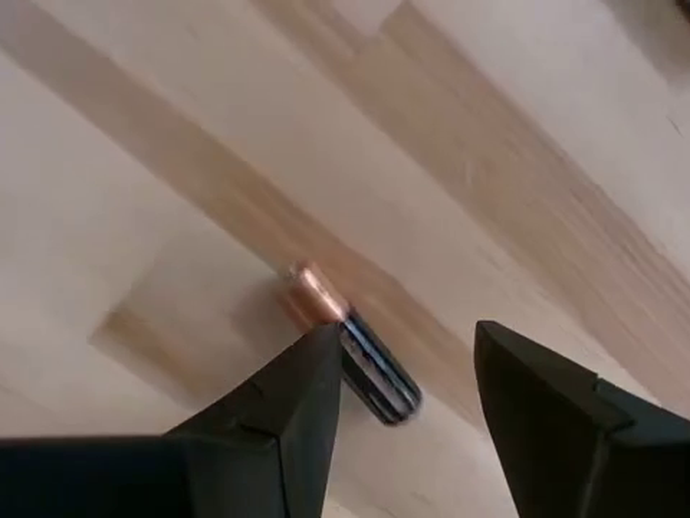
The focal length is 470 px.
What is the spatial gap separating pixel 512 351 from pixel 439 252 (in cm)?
4.3

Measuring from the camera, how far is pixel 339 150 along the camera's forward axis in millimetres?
115

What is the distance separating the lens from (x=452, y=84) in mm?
114

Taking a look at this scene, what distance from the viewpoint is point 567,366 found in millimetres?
78

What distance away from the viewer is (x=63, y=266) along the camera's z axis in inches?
4.45

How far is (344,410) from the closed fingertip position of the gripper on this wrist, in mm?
36

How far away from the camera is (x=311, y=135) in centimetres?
11.3

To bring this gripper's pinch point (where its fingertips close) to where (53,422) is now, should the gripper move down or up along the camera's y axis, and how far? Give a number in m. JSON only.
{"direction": "down", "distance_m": 0.022}

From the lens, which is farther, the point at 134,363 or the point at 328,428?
the point at 134,363

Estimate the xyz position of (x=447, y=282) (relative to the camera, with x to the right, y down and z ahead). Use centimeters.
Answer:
(2.8, 0.6, 12.6)

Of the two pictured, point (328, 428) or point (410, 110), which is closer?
point (328, 428)

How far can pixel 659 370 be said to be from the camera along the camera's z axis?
0.141m

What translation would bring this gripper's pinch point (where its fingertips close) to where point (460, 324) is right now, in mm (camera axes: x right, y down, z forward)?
(15, -1, 20)

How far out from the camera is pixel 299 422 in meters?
0.068

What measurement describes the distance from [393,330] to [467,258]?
28mm

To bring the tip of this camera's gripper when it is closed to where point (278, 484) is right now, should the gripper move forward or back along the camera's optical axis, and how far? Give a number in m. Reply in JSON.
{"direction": "back", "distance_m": 0.049}

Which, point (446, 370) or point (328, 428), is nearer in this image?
point (328, 428)

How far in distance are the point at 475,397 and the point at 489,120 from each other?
0.078 m

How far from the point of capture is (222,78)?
0.354 feet

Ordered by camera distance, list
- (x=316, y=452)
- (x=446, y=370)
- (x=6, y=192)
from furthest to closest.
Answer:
1. (x=446, y=370)
2. (x=6, y=192)
3. (x=316, y=452)

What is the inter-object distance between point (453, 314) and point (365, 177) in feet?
0.147

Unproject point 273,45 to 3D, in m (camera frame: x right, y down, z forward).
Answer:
(-0.016, -0.049, 0.108)

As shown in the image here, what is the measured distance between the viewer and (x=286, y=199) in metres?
0.116

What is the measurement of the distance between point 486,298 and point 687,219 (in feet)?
0.213

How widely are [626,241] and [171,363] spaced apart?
129 mm

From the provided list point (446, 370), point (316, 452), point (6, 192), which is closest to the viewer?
point (316, 452)

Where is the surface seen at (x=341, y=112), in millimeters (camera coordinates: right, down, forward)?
(-1, -35, 113)
